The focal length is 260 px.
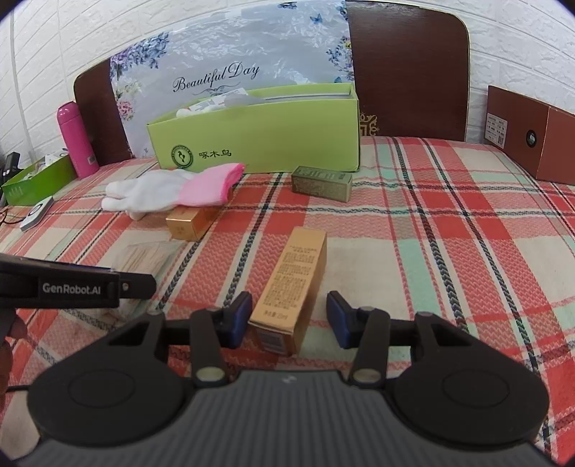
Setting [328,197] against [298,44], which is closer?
[328,197]

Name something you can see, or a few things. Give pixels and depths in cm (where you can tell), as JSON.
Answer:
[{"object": "green tray", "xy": [36, 180]}, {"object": "long gold box", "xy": [293, 284], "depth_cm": 14.4}]

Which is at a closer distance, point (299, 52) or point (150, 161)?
point (299, 52)

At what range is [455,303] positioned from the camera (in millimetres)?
151

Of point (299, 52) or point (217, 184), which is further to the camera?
point (299, 52)

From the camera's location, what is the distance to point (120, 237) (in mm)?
259

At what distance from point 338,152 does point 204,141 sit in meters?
0.167

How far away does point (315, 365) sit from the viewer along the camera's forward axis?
13.3 cm

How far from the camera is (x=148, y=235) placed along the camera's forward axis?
0.836 feet

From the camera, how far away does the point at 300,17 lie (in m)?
0.327

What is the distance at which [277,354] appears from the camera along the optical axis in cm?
14.1

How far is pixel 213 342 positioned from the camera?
0.071 meters

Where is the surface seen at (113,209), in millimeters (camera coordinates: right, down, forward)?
(-182, -23, 236)

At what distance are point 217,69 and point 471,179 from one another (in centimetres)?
43.4

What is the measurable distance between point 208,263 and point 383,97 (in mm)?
380

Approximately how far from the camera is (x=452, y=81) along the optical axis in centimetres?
33.8

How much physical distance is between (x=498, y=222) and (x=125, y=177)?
0.548m

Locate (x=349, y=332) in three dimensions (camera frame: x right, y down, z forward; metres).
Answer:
(0.023, 0.038, 0.093)
